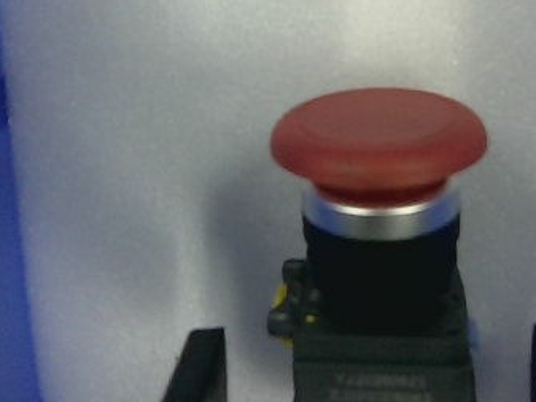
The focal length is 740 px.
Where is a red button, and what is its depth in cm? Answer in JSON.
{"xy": [371, 148], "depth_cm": 12.9}
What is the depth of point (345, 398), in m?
0.135
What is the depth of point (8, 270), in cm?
16.5
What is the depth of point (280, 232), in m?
0.166
